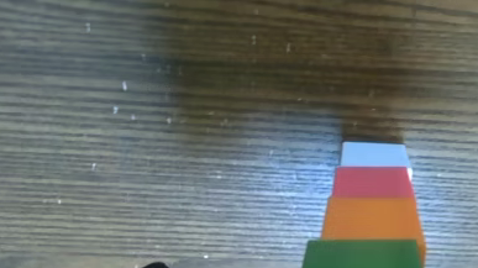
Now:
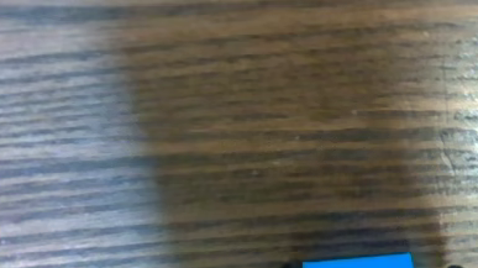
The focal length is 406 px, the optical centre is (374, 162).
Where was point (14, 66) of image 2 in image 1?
out of view
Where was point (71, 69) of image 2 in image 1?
out of view
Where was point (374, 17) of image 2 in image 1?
out of view
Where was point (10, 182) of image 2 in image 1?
out of view
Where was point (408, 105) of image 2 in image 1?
out of view
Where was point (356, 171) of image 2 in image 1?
out of view
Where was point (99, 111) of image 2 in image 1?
out of view
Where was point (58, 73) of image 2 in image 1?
out of view
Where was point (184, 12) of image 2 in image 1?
out of view
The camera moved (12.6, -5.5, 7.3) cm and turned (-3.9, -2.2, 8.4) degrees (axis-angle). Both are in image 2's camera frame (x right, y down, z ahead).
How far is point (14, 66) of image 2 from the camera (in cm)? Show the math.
Same point in image 1: out of view, so can't triangulate
Depth by eye ≈ 7.4 cm
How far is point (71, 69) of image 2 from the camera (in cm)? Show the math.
Same point in image 1: out of view, so can't triangulate
Depth by eye ≈ 7.5 cm
